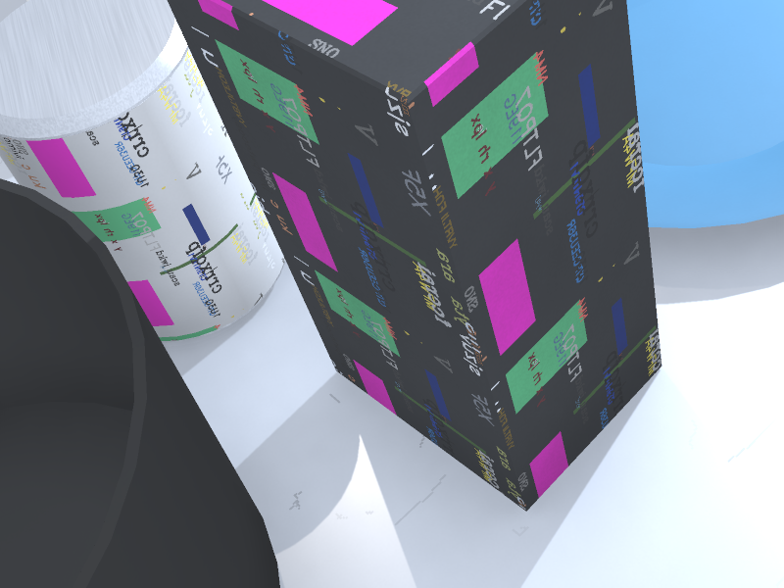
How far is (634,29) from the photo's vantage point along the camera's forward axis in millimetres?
478

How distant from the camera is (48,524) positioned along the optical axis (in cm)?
39.4

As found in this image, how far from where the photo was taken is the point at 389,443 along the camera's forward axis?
0.39 m

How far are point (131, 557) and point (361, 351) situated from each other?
12.8 cm

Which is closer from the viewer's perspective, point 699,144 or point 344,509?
point 344,509

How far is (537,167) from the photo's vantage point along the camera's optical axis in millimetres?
280

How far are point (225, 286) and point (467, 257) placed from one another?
15.9 cm

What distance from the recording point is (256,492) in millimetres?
389

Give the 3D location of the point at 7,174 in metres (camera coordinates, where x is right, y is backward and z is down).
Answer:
(-0.163, -0.516, -0.050)

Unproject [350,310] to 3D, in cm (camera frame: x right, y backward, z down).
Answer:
(-1.2, -35.3, 0.5)

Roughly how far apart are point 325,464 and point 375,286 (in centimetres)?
8.9

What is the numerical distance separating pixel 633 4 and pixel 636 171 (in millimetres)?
196

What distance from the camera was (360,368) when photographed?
0.39 m

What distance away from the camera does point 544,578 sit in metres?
0.35

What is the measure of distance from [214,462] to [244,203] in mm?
114

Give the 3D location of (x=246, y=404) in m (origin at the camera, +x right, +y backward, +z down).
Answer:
(-0.049, -0.412, 0.037)

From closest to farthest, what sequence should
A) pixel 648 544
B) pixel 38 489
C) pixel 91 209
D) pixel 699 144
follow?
1. pixel 648 544
2. pixel 91 209
3. pixel 38 489
4. pixel 699 144

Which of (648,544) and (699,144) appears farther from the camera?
(699,144)

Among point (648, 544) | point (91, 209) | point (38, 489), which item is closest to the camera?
point (648, 544)

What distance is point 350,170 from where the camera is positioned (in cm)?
28.1

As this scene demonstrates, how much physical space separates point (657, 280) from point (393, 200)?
0.519 feet

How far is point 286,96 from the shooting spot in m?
0.28
